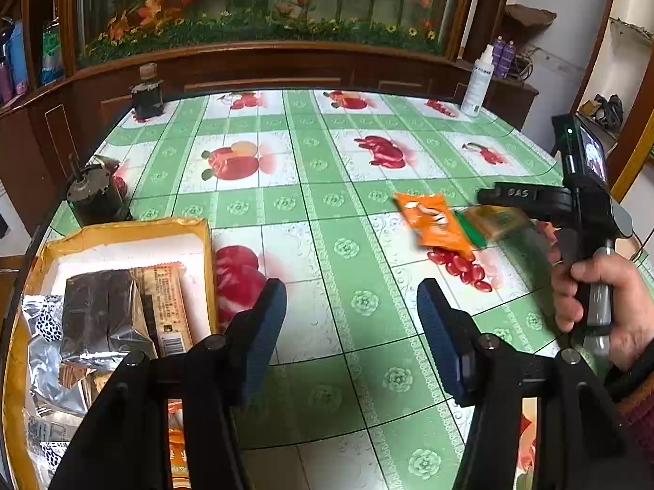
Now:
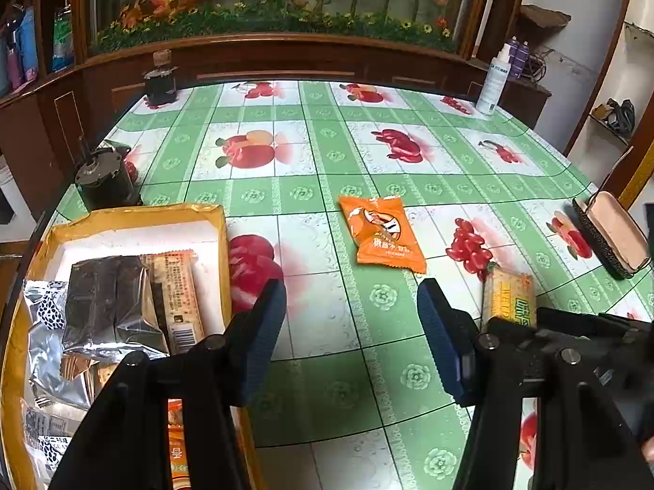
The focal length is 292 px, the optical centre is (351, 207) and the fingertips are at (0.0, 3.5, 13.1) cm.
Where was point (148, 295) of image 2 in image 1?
[138, 307]
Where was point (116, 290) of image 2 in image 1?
[108, 303]
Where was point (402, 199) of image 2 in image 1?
[384, 205]
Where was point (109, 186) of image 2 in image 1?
[100, 202]
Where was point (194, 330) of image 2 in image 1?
[183, 339]
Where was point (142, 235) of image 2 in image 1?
[132, 249]
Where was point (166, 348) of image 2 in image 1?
[156, 355]
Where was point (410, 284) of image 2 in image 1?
[391, 289]
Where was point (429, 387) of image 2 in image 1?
[412, 389]
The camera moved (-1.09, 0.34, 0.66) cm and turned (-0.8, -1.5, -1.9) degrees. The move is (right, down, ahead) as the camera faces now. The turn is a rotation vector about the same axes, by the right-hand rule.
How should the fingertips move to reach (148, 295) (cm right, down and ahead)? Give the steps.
Match in image 1: (138, 307)
Lens distortion: too large to triangulate
Depth ≈ 12.8 cm
Right of the camera ≈ -11.4 cm
Down from the camera ≈ 4.9 cm
From the fingertips = (right, down, depth) - fingertips = (-11.4, 4.9, 12.8) - (0.0, 3.5, 13.1) = (-11.4, 1.4, -0.3) cm
Would closing now pinch that exact spot? no
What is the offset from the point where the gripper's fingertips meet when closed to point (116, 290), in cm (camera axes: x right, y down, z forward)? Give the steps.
Match in image 1: (108, 303)
Lens distortion: too large to triangulate
Depth ≈ 11.6 cm
Right of the camera ≈ -12.9 cm
Down from the camera ≈ 4.6 cm
From the fingertips = (right, down, depth) - fingertips = (-12.9, 4.6, 11.6) - (0.0, 3.5, 13.1) = (-12.9, 1.1, -1.5) cm
Would closing now pinch that exact spot? no
